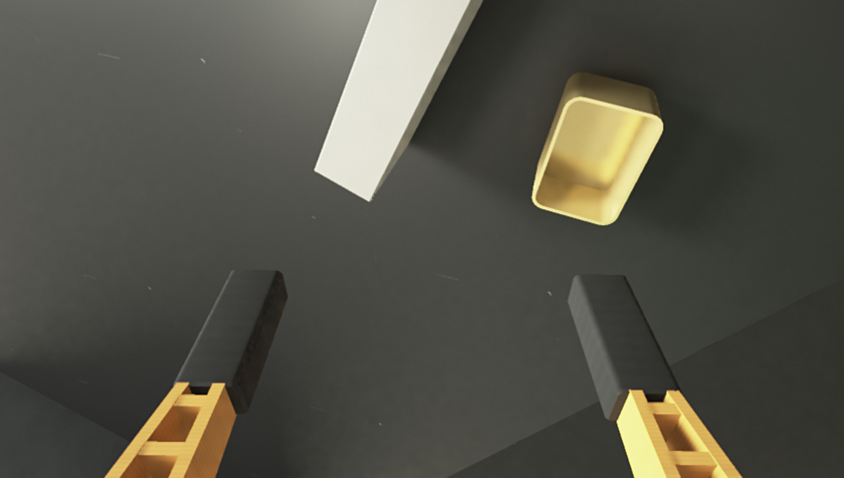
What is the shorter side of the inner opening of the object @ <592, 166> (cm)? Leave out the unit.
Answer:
5.5
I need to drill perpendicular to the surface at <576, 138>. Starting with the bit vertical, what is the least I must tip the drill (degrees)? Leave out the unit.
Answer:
0
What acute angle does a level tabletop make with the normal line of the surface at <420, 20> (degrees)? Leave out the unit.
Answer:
90
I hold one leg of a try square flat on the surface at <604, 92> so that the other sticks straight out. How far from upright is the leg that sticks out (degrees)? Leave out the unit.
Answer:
90
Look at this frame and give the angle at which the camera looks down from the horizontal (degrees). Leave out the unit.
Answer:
49
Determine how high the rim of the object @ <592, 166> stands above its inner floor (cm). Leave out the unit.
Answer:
4.2
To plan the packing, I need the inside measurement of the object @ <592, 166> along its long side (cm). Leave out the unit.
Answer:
7.9
